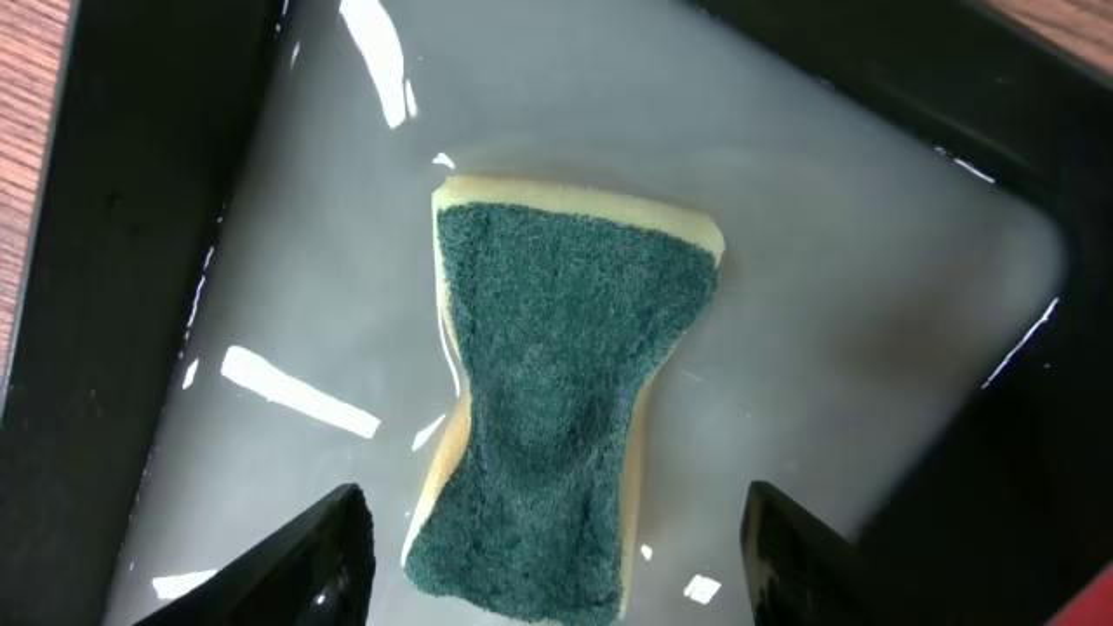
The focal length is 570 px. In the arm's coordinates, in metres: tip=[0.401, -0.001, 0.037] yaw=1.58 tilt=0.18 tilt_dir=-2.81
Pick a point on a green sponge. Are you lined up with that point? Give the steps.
Green sponge: at (578, 266)
Spot straight below the gripper: (557, 461)
Error right in the image ≈ 0.003 m
Error up in the image ≈ 0.040 m
Image right, in the arm's axes = (cos(yaw), sin(yaw)) = (cos(1.58), sin(1.58)) = (-0.009, 1.000)
Image up, in the arm's axes = (-sin(yaw), cos(yaw)) = (-1.000, -0.009)
Move = error right × image right + error up × image up = 0.003 × (-0.009, 1.000) + 0.040 × (-1.000, -0.009) = (-0.040, 0.003) m
Goal = tip + move = (0.401, -0.001) + (-0.040, 0.003) = (0.361, 0.002) m
Length of the move = √((-0.040)² + 0.003²) = 0.040 m
Lined up (within 0.02 m)? 0.040 ≥ 0.02, so no
